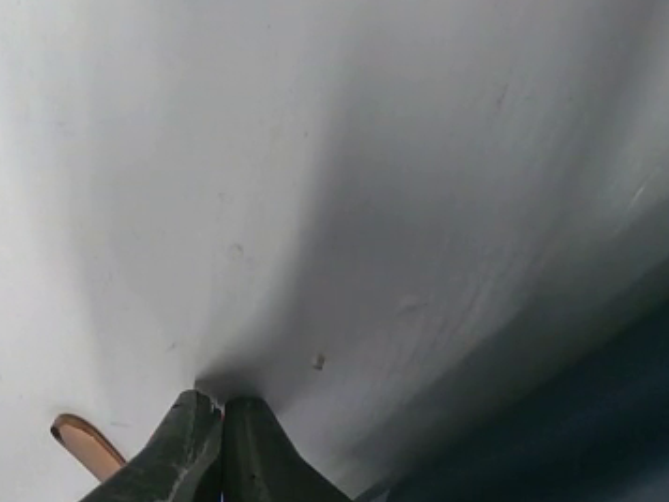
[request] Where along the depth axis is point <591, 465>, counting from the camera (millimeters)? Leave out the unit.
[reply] 106
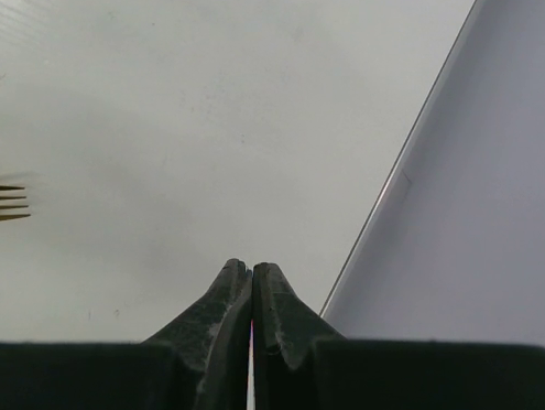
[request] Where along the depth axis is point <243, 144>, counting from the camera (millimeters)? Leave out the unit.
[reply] 320
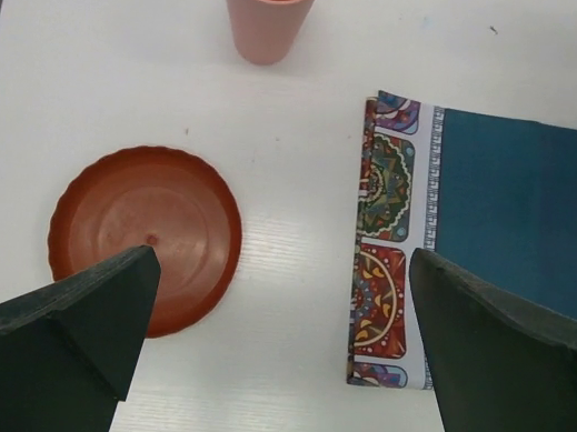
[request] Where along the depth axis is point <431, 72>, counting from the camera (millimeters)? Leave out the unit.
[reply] 475
